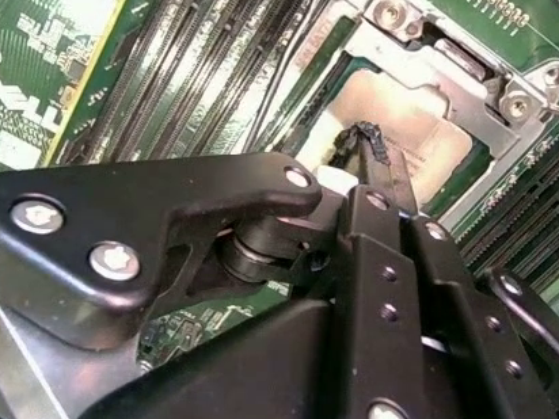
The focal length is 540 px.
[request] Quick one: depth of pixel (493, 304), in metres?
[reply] About 0.102 metres from the camera.
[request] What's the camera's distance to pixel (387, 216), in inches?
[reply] Roughly 4.7 inches from the viewpoint.
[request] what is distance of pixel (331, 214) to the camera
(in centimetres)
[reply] Roughly 12.3 centimetres from the viewpoint.
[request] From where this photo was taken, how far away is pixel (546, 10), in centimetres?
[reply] 14.2 centimetres or so.
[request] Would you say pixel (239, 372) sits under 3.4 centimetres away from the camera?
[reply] nope
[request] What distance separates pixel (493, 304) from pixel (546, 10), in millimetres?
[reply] roughly 90 millimetres
